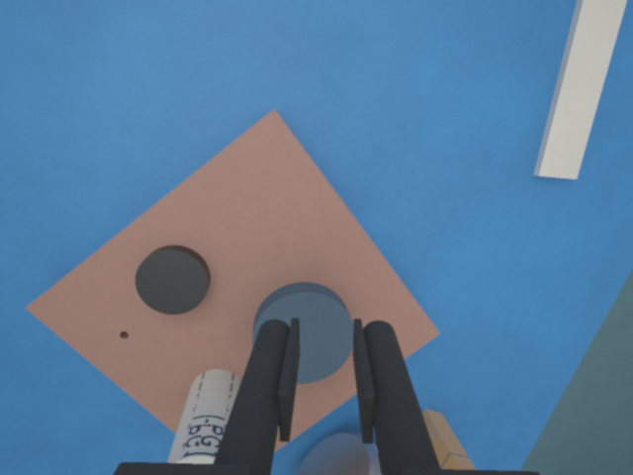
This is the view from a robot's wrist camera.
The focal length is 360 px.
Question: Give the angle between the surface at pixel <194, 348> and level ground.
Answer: About 0°.

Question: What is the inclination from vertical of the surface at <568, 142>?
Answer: About 90°.

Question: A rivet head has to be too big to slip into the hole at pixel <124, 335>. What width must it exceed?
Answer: About 0.4 centimeters.

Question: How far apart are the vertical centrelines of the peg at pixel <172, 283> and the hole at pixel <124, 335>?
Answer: About 4.2 centimeters.

